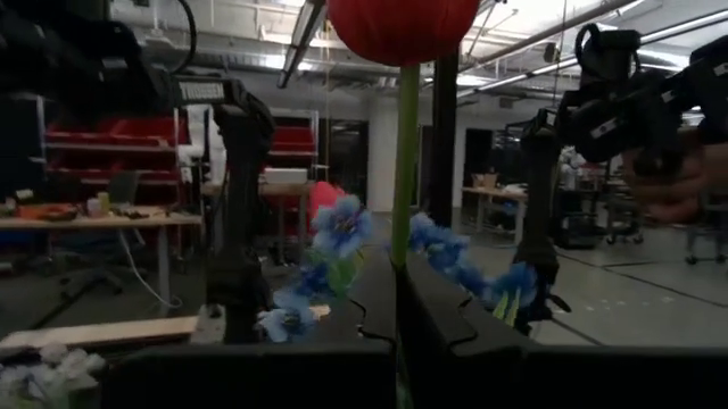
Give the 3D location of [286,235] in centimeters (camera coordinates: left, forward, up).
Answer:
(81.4, 374.2, -28.3)

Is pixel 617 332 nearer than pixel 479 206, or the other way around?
pixel 617 332

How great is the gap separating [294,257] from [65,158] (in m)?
2.531

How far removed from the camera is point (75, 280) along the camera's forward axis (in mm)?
3417

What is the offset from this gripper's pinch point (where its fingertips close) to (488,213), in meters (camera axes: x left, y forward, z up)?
(-1.875, 5.567, -0.061)

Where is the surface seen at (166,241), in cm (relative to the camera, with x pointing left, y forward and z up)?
(150.5, 276.1, -25.3)

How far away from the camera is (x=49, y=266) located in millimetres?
3754

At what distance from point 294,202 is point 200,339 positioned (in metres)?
3.144

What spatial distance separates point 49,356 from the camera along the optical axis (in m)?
0.561

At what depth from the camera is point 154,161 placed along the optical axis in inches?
150.88

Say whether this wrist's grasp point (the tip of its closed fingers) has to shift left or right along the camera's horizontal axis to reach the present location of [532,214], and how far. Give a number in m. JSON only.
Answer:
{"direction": "right", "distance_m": 0.349}

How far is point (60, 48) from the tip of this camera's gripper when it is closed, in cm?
34.9

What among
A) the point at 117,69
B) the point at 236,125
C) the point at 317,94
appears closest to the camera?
the point at 117,69

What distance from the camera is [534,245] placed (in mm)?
781

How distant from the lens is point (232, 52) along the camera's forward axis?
462.1 centimetres

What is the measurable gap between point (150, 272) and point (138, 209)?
34.12 inches

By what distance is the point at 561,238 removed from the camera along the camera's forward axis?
18.155ft

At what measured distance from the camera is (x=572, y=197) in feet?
18.753

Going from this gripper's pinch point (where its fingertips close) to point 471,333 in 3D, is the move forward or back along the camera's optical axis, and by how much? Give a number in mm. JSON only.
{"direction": "back", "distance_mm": 48}

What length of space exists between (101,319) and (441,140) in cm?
298.3

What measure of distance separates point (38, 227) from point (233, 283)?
2448mm

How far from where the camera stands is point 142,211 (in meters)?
2.617

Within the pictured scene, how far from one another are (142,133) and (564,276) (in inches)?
193.20

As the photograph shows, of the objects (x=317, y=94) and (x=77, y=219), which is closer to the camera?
(x=77, y=219)

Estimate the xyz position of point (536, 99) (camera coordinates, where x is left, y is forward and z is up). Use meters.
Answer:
(-2.651, 5.712, 1.693)

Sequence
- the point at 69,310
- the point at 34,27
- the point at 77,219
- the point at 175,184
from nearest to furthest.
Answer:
the point at 34,27
the point at 77,219
the point at 69,310
the point at 175,184
